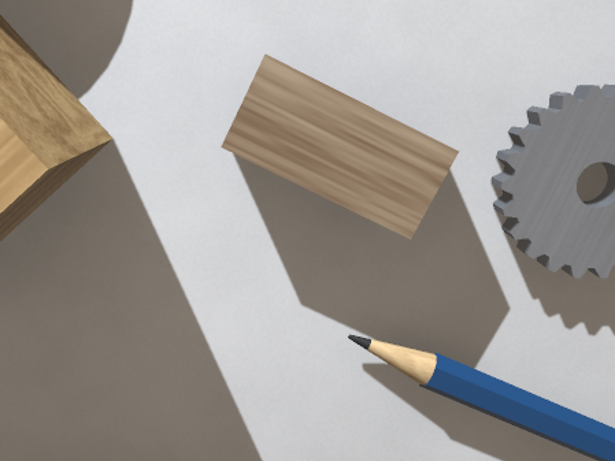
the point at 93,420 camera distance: 8 inches.
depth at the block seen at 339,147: 7 inches.
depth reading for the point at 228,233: 8 inches.
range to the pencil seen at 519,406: 8 inches.
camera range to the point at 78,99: 7 inches.
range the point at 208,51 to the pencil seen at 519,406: 5 inches.
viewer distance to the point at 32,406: 8 inches.
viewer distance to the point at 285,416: 8 inches.
